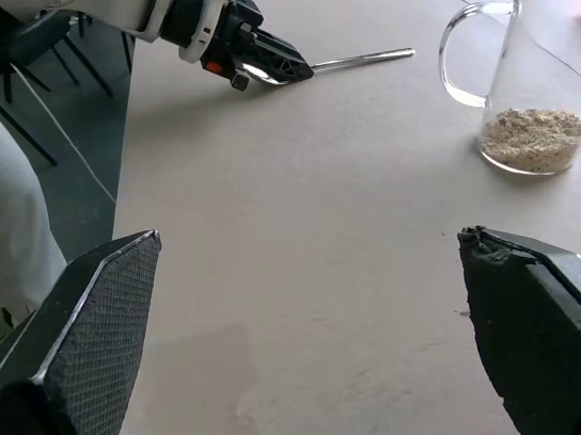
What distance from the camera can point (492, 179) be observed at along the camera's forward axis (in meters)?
0.283

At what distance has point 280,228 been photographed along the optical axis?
25.5cm

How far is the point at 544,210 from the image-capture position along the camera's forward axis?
0.261 m

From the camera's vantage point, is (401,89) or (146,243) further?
(401,89)

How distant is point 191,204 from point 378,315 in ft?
0.447

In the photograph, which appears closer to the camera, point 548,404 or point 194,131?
point 548,404

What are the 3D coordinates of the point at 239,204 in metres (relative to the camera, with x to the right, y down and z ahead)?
(-0.033, -0.008, 0.271)

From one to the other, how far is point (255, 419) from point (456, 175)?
20.2 centimetres

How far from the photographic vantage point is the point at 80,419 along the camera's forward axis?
59 millimetres

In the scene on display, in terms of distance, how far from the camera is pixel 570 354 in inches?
2.52

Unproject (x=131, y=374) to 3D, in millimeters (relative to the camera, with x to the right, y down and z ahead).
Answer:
(-30, 30, 79)

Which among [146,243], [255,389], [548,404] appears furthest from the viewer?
[255,389]

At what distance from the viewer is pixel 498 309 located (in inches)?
3.27

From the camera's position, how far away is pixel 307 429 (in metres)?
0.174

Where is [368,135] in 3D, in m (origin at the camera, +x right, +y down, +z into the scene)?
(0.059, -0.062, 0.323)

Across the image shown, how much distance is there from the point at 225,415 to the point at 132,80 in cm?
33.8

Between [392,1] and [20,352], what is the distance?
0.543m

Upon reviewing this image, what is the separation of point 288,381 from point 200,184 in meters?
0.149

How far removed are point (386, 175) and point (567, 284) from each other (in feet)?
0.745

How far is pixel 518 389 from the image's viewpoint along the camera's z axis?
0.251ft

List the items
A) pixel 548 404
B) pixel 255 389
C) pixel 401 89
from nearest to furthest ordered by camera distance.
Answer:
pixel 548 404 < pixel 255 389 < pixel 401 89

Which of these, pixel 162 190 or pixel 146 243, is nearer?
pixel 146 243

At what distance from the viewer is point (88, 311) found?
2.50 inches
